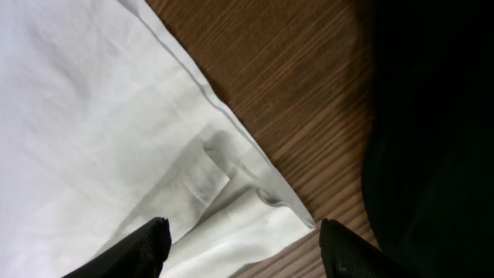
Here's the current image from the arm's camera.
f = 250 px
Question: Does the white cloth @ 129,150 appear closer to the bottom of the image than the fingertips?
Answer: No.

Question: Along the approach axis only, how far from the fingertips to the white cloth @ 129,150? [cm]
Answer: The white cloth @ 129,150 lies ahead of the gripper tips, along the gripper axis, by 9.8cm.

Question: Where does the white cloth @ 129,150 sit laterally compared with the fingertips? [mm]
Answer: The lateral offset of the white cloth @ 129,150 from the gripper fingertips is 89mm to the left.

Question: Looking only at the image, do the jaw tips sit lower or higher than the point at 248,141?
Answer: The jaw tips are lower in the image.

